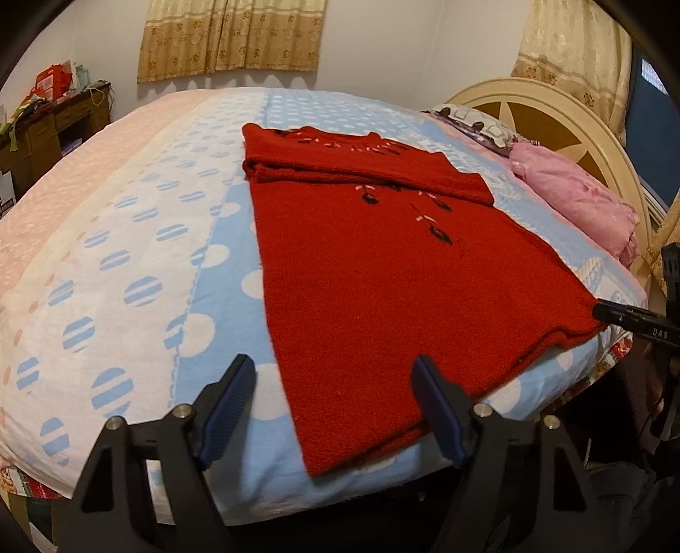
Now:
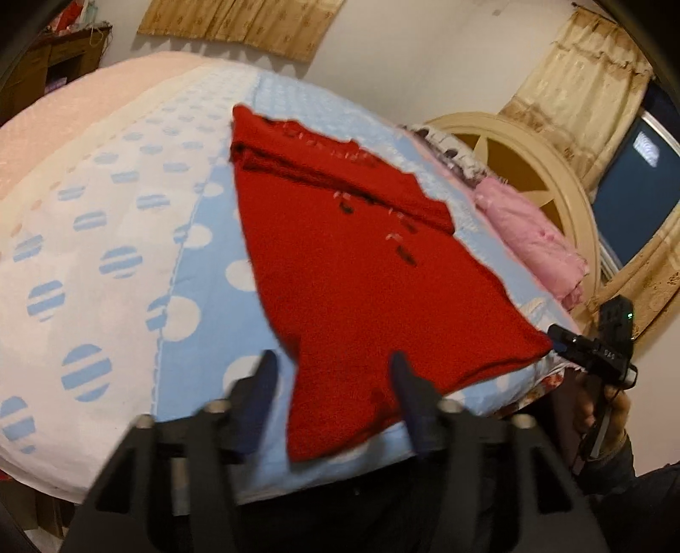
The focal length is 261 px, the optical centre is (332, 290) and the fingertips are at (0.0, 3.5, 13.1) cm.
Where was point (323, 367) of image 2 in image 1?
[345, 367]
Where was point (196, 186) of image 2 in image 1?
[212, 209]
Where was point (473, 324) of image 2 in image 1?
[522, 299]
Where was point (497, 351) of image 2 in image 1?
[554, 325]
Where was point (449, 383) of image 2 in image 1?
[497, 370]
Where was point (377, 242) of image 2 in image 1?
[406, 227]
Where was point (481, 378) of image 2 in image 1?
[539, 359]
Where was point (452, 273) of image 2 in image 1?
[495, 244]
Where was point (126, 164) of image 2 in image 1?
[145, 203]
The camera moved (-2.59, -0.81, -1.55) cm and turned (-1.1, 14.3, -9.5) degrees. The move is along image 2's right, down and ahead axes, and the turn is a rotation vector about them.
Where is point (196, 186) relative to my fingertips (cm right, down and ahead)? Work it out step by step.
Match in image 1: (212, 209)
Lens distortion: too large to triangulate
Depth by eye ≈ 20.7 cm
Right of the camera ≈ -12.9 cm
Down from the camera ≈ -9.8 cm
Offset = (right, down, depth) - fingertips = (-12.9, -9.8, 20.7) - (0.0, 3.5, 13.1) = (-12.9, -13.3, 7.6) cm
Would the fingertips close on that exact spot? no
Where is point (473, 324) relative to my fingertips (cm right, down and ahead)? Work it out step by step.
Match in image 1: (522, 299)
Lens distortion: too large to triangulate
Depth by eye ≈ 22.3 cm
Right of the camera ≈ 13.5 cm
Down from the camera ≈ 3.3 cm
Offset = (right, down, depth) - fingertips = (13.5, 3.3, 22.3) - (0.0, 3.5, 13.1) = (13.5, -0.2, 9.2) cm
Would the fingertips close on that exact spot? no
